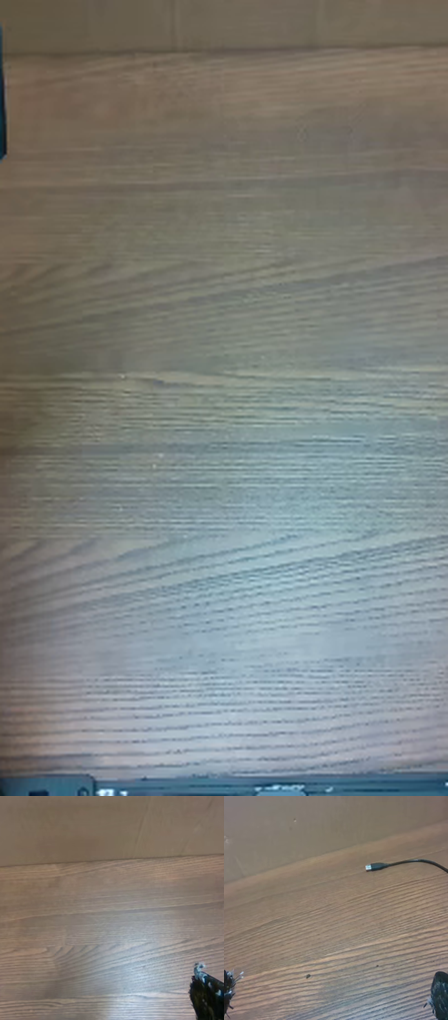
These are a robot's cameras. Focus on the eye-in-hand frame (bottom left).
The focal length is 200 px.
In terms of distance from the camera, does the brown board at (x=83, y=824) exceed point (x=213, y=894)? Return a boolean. false
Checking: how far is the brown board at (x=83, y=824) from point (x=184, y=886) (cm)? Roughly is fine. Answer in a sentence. The distance separating the brown board at (x=83, y=824) and point (x=184, y=886) is roughly 33cm.
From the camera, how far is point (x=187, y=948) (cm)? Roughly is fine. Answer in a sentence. The range from the camera to point (x=187, y=948) is 53cm.
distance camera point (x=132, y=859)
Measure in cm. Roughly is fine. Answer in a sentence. In camera coordinates, point (x=132, y=859) has a depth of 63cm.
